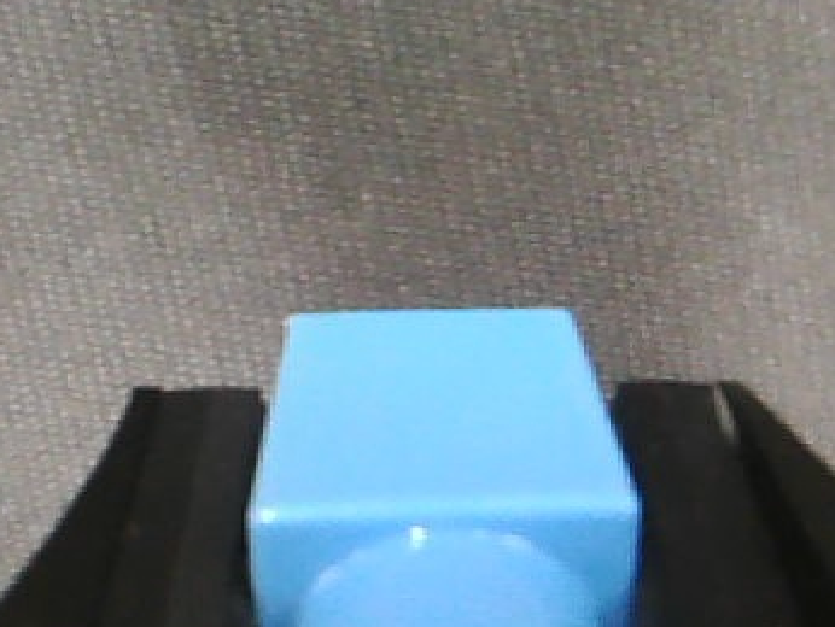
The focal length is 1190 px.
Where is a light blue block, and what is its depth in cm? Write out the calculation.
Pixel: (442, 519)
Endpoints: (249, 533), (635, 541)
Size in the image = √((635 - 249)² + (541 - 533)²) = 386 px
Physical size ≈ 2.8 cm
Distance from the camera = focal length · physical size / size in the image = 1190 · 2.8 / 386 = 8.6 cm
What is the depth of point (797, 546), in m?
0.088
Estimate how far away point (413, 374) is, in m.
0.101
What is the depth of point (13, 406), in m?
0.181
